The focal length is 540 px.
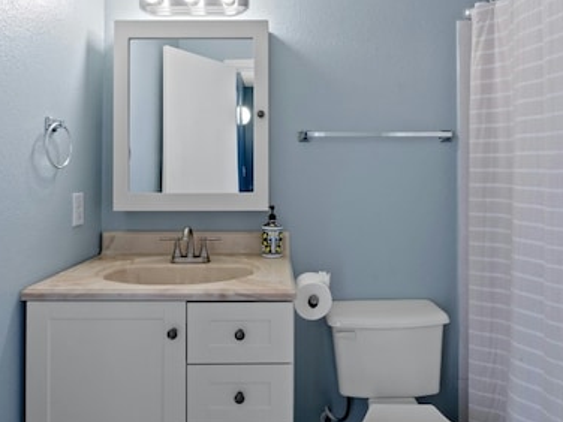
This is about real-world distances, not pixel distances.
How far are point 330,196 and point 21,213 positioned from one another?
115cm

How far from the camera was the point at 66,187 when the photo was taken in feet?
6.14

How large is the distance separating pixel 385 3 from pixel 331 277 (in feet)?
3.73

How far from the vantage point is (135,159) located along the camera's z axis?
2.12 meters

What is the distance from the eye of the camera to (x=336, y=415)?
2.24 m

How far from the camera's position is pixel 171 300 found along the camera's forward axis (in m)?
1.58

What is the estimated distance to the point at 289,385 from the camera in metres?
1.60

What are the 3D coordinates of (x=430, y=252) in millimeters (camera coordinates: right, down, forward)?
(606, 164, 2213)

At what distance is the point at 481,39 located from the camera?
1.98 meters

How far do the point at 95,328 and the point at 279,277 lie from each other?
57 cm

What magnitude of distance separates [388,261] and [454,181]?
421 mm

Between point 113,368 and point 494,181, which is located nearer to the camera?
point 113,368

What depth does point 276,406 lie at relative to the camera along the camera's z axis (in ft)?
5.25

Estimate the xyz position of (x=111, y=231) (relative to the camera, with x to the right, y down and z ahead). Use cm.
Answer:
(-69, 8, 221)

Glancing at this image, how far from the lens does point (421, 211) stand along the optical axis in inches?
86.7

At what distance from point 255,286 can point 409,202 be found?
87cm

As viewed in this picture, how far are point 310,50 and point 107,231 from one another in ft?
3.64

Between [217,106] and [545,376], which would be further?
[217,106]

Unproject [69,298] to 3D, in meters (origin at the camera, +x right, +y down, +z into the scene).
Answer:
(-0.61, 0.25, 1.57)

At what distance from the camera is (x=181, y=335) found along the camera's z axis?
158 cm
